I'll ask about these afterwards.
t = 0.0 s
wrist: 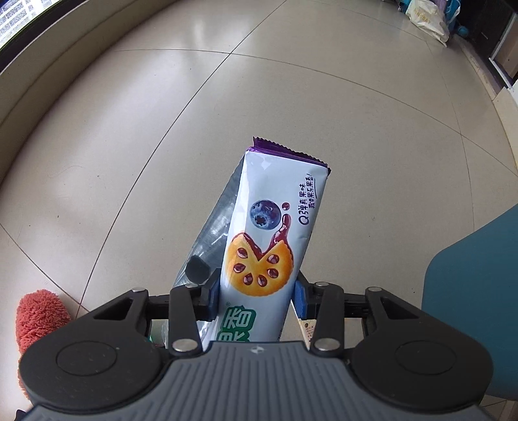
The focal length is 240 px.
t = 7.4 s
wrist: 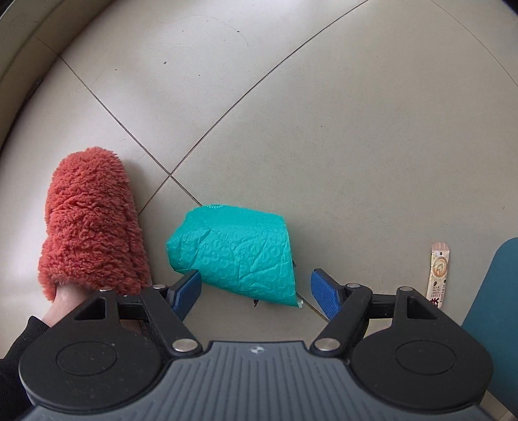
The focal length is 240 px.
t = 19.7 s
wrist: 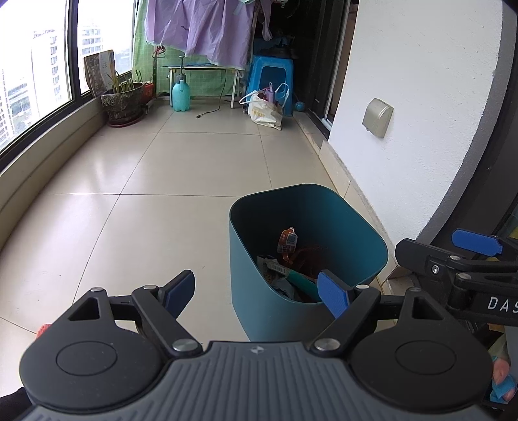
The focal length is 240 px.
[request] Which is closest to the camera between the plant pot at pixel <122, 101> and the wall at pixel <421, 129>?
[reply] The wall.
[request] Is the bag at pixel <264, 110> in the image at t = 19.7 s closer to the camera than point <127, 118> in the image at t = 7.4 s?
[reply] No.
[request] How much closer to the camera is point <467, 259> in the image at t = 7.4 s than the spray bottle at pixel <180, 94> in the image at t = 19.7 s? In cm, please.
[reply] 126.9 cm.
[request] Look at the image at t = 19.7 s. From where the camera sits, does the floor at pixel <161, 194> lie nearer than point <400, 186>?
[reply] No.
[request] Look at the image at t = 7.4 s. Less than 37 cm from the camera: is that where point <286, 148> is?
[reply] Yes.
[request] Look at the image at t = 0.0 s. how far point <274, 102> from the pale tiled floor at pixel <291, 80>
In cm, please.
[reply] Approximately 9.1 cm.
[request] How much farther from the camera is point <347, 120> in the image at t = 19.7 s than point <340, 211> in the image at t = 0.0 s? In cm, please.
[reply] 56.1 cm.
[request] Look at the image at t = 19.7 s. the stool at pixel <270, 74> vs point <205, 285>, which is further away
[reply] The stool at pixel <270, 74>.
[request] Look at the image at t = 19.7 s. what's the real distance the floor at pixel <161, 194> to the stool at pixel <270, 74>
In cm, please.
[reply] Approximately 118.9 cm.
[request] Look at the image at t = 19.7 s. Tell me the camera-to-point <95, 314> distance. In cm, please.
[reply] Approximately 7.9 cm.
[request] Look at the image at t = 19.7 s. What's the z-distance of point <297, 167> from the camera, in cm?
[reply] Approximately 116.1 cm.
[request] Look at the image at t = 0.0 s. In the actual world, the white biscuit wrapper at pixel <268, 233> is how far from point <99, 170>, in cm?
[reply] Approximately 44.7 cm.
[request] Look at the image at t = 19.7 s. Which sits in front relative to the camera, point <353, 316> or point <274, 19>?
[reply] Point <353, 316>.
